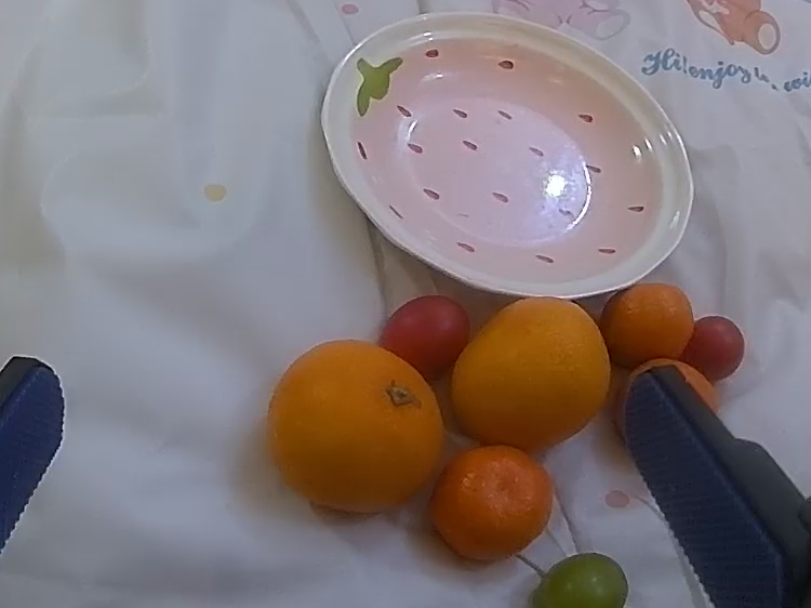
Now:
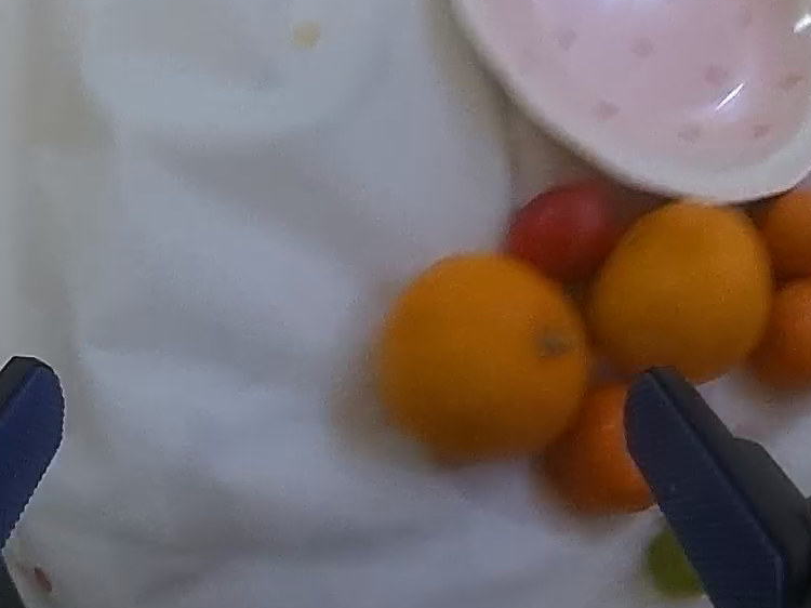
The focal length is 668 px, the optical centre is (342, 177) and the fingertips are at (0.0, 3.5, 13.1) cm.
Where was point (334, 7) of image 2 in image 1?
[239, 171]
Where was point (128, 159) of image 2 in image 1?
[74, 275]
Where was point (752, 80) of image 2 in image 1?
[599, 214]
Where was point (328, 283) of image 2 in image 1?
[231, 373]
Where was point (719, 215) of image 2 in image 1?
[554, 305]
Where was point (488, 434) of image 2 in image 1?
[366, 487]
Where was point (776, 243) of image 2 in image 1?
[622, 331]
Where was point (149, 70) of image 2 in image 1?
[94, 213]
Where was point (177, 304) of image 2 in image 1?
[107, 384]
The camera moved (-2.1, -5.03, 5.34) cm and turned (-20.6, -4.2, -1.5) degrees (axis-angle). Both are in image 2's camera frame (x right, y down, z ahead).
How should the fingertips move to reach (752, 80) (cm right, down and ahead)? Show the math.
Match in image 1: (599, 214)
Lens distortion: too large to triangulate
Depth ~ 25.9 cm
Right of the camera ~ 18.5 cm
Down from the camera ~ -4.4 cm
From the fingertips = (right, down, depth) - fingertips = (18.5, -4.4, 25.9) - (0.0, 3.5, 13.1) = (18.5, -7.9, 12.8) cm
Between the fingers? no
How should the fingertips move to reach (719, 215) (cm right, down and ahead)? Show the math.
Match in image 1: (554, 305)
Lens distortion: large, but it mostly cancels out here
With the camera's turn undone = (554, 305) rotated by (20.6, 4.2, 1.5) degrees = (608, 69)
Parallax in y = 69 - 215 = -146 px
Pixels from centre = 69 - 177 = -108 px
Depth = (focal length * move down - pixels from centre * move ahead) / parallax = (668 * (-5.03) - (-108) * 5.34) / (-146) = (-3360.04 - (-576.72)) / (-146) = -2783.32 / (-146) = 19.1 cm
Right of the camera ~ 12.2 cm
Down from the camera ~ 1.2 cm
From the fingertips = (right, down, depth) - fingertips = (12.2, 1.2, 19.1) - (0.0, 3.5, 13.1) = (12.2, -2.3, 6.0) cm
Between the fingers? no
